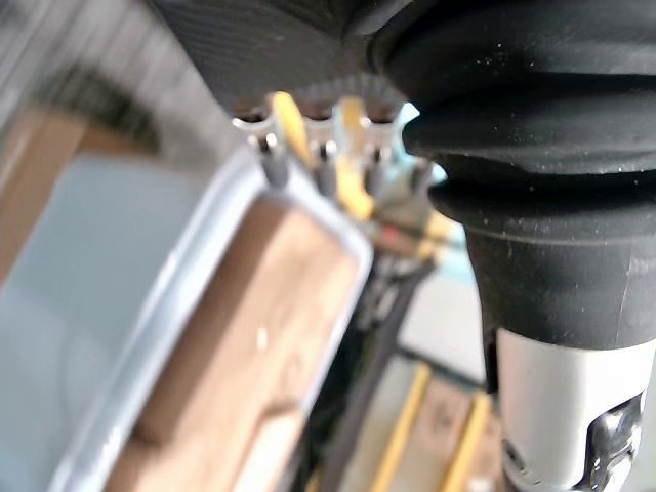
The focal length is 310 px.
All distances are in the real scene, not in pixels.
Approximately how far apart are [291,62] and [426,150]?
0.144 ft

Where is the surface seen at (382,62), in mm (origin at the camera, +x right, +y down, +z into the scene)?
(10, -43, 70)

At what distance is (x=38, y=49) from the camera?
45.8cm

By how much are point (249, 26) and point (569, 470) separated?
0.139m

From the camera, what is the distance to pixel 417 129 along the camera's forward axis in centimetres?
6.4

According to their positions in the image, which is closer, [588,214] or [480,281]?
[588,214]

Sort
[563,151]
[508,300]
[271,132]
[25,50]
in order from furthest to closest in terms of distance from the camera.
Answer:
1. [25,50]
2. [271,132]
3. [508,300]
4. [563,151]

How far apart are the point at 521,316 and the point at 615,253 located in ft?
0.068

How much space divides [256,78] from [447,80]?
0.182 feet

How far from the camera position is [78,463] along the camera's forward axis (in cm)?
22.9

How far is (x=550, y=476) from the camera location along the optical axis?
88 millimetres

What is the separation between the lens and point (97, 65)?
534 mm

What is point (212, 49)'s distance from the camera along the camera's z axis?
7.5 centimetres

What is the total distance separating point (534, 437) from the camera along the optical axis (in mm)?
86

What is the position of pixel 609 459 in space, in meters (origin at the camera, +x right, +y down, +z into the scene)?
(0.073, 0.055, 0.083)

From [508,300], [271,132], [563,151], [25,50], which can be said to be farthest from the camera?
[25,50]

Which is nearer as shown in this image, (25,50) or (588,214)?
(588,214)

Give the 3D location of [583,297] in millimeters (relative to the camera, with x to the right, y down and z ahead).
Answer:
(47, 8, 61)

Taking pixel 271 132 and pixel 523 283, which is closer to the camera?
pixel 523 283

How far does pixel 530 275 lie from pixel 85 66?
725mm

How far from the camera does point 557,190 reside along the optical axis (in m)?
0.050

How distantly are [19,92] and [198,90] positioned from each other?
1.105 ft

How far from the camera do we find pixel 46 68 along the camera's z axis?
0.475 meters
